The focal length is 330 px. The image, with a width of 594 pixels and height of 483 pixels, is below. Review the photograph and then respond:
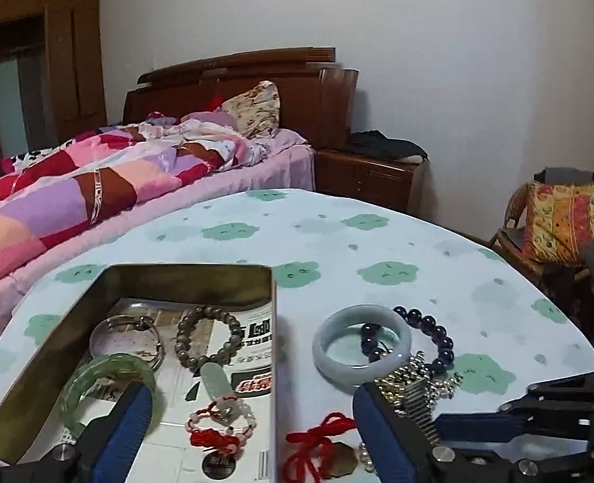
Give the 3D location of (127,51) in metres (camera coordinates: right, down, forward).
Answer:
(-1.543, -1.991, 2.514)

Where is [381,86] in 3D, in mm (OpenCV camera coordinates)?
(518, -925, 1728)

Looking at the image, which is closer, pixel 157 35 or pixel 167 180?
pixel 167 180

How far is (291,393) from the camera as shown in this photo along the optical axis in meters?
0.197

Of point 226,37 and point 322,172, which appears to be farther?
point 226,37

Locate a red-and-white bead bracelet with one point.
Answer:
(221, 424)

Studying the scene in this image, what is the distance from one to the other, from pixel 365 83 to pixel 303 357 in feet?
6.255

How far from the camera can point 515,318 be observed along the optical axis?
0.883ft

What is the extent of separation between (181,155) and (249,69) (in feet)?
3.509

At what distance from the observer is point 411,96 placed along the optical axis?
1669mm

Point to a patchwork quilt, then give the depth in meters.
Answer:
(35,211), 0.658 meters

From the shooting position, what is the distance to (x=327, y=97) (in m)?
1.690

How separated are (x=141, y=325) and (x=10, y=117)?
159.27 inches

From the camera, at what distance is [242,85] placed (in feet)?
6.257

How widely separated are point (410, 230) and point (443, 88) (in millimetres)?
1580

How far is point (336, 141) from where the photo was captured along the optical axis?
1741 millimetres

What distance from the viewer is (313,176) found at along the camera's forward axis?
172.3 cm

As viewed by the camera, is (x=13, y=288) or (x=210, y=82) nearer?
(x=13, y=288)

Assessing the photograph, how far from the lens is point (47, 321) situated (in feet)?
0.746
